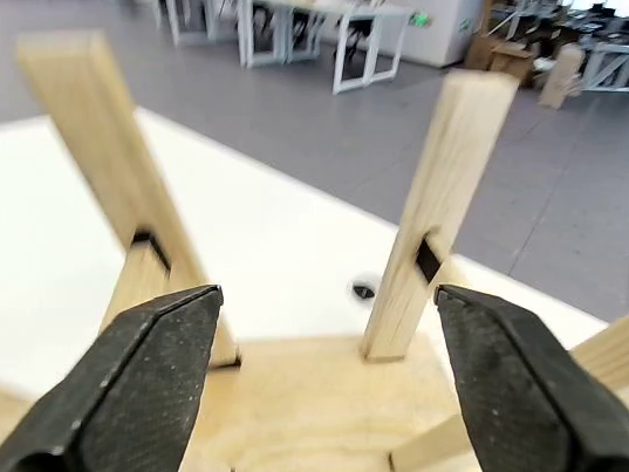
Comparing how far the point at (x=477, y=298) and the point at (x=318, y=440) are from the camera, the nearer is the point at (x=477, y=298).
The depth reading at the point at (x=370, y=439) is 243 mm.
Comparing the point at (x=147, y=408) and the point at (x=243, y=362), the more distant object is the point at (x=243, y=362).
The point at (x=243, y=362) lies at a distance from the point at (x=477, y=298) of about 250 mm.
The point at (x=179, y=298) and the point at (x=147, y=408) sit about 28 mm from each other.
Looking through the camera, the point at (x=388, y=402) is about 268 mm away.
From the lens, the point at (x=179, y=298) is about 86 mm away.
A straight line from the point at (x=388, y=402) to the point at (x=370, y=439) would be 35 mm long.
